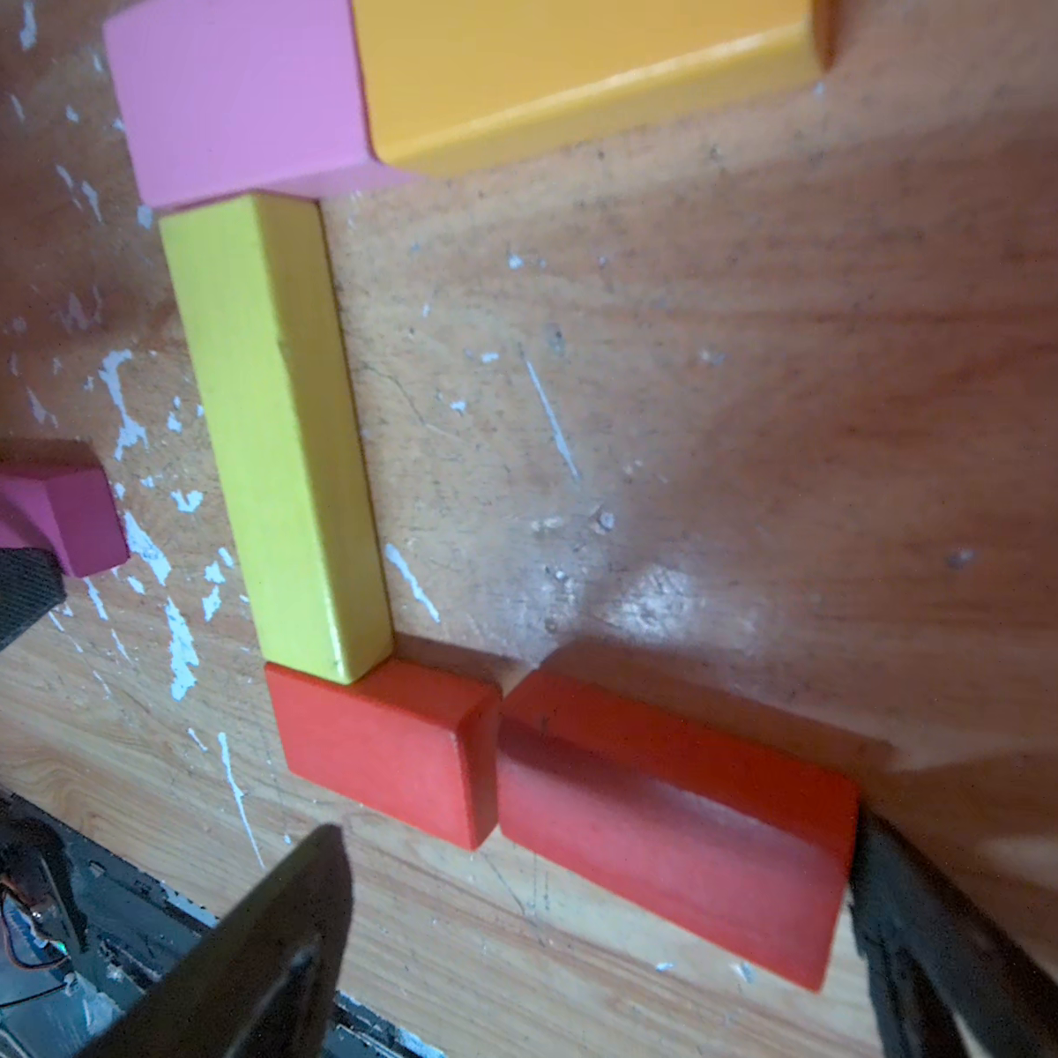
### How much jaw opening does the laid red block near 714,828 require?
3.1 cm.

### Measure the laid red block near 714,828 for me, longest side.
6.0 cm.

### Quick check: how far is the yellow block near 243,248 from the pink block near 238,85?
2.4 cm.

### For this image, determine the depth of the laid red block near 714,828.
9.2 cm.

